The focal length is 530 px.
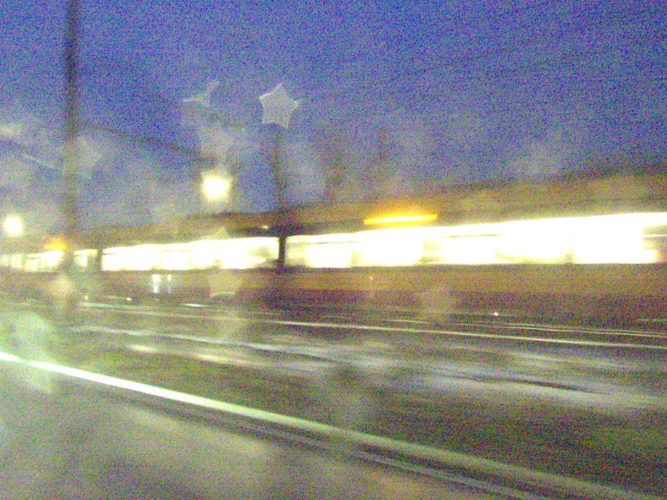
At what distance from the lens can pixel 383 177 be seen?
41670mm

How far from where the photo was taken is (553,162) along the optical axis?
13501 mm

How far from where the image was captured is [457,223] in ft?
48.4

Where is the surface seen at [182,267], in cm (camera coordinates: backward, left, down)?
(-2041, 605, 69)

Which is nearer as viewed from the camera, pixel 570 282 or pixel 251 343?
pixel 251 343

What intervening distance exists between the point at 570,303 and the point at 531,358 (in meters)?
5.24

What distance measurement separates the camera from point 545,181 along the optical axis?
45.2 feet

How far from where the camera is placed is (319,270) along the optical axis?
16.9 m

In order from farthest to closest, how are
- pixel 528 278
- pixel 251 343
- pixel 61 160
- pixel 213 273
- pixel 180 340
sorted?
1. pixel 213 273
2. pixel 61 160
3. pixel 528 278
4. pixel 180 340
5. pixel 251 343

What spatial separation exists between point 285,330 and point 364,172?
3492cm

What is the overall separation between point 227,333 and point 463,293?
6.42m

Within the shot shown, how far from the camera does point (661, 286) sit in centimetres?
1223

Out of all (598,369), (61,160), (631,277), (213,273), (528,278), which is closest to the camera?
(598,369)

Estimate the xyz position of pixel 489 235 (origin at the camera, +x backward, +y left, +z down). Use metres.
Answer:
(-14.24, -3.93, -0.34)

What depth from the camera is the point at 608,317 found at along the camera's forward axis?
1279 centimetres

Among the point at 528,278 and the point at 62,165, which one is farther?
the point at 62,165

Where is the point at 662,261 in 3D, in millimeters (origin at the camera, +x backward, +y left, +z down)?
(-12256, -6849, 244)

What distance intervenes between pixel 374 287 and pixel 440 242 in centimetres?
233

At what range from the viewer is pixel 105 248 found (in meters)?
23.5

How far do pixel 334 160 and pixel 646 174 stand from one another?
53.1 meters

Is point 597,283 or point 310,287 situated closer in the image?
point 597,283

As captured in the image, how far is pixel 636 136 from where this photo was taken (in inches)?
500

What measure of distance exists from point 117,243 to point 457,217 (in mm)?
15682
